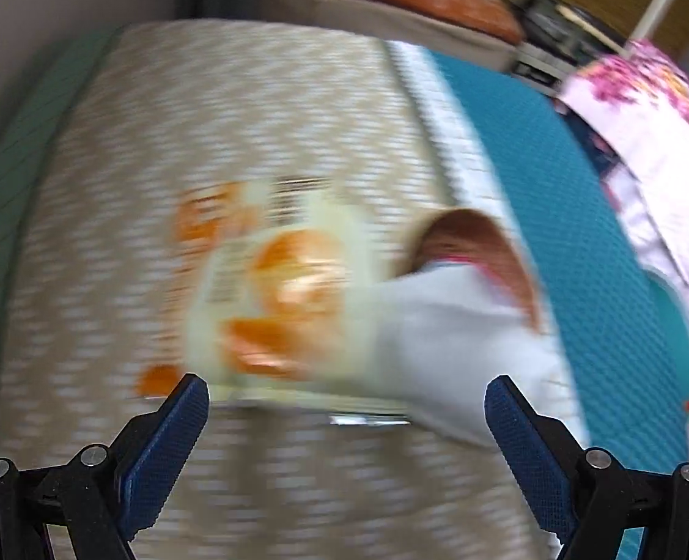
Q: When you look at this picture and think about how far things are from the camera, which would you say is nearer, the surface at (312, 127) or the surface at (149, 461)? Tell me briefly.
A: The surface at (149, 461) sits closer.
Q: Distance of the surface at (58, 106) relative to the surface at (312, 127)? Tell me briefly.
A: About 0.212m apart.
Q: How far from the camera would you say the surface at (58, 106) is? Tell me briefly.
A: About 0.211m.
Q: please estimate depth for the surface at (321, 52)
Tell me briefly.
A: Looks like 0.312m.
